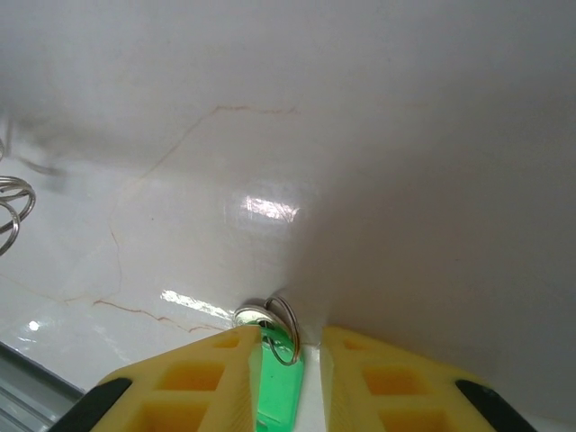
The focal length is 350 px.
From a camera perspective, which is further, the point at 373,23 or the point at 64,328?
the point at 64,328

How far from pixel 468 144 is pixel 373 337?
1.97 inches

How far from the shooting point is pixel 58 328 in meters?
0.162

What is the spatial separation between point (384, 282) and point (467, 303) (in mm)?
17

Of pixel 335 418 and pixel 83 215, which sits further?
pixel 83 215

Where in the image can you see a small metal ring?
(286, 328)

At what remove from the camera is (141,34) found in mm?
84

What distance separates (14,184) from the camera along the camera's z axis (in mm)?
126

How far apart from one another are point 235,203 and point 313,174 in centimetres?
2.3

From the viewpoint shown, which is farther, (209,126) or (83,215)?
(83,215)

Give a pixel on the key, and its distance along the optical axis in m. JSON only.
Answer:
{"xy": [277, 382], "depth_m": 0.104}

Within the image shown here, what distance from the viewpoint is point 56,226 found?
131mm

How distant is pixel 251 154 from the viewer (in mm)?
83

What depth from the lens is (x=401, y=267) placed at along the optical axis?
7.7cm

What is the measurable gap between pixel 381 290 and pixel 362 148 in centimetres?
3.3

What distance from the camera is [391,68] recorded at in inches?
2.51

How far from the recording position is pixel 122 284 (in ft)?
0.413

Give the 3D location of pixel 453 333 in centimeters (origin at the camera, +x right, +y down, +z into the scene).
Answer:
(3.7, 2.6, 7.7)

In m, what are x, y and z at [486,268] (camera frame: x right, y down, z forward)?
(0.039, 0.010, 0.069)
